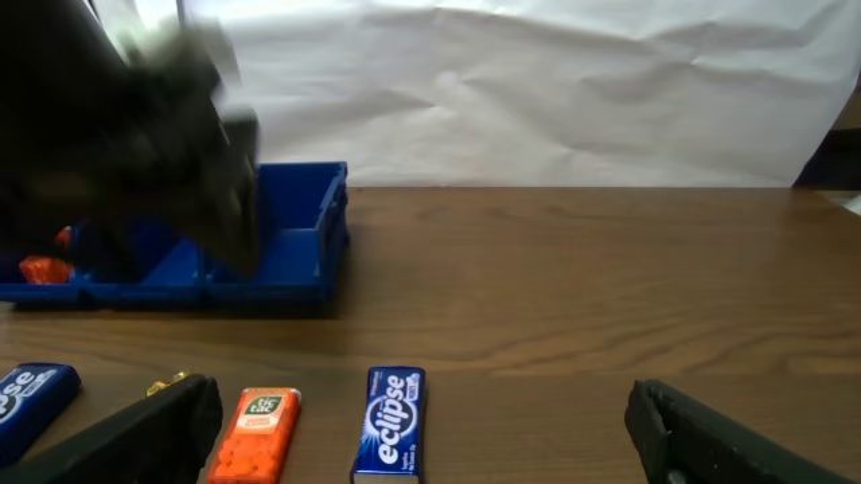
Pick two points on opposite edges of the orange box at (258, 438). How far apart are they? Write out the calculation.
Physical span ~ 3.8 cm
Edges: (229, 429), (287, 447)
Apparent span = sqrt((287 - 229)**2 + (447 - 429)**2) = 61 px
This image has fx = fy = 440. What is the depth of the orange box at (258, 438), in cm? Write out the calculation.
Depth = focal length * physical span / apparent span = 440 * 3.8 / 61 = 27.4 cm
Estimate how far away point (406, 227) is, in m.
0.517
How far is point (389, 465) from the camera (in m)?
0.238
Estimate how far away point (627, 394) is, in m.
0.307
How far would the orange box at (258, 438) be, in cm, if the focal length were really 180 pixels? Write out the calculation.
Depth = focal length * physical span / apparent span = 180 * 3.8 / 61 = 11.2 cm
